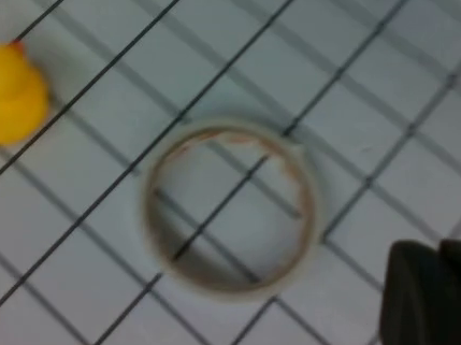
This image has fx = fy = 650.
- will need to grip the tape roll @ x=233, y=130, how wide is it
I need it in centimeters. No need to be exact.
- 10 cm or so.
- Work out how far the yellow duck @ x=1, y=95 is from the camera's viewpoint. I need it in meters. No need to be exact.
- 0.34 m.
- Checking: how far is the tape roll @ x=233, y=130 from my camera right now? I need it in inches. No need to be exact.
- The depth is 14 in.
